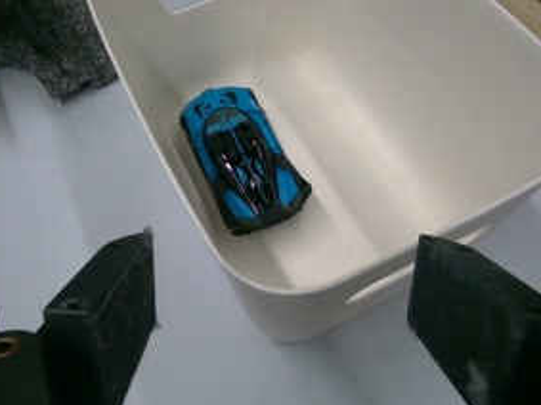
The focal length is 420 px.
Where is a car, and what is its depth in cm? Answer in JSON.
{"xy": [245, 157], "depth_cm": 31.3}
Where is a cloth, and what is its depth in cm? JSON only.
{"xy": [18, 42], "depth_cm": 38.7}
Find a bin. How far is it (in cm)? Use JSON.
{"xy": [509, 144], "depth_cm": 25.3}
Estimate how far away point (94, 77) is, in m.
0.400
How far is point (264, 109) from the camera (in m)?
0.384
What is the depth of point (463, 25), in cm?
25.0
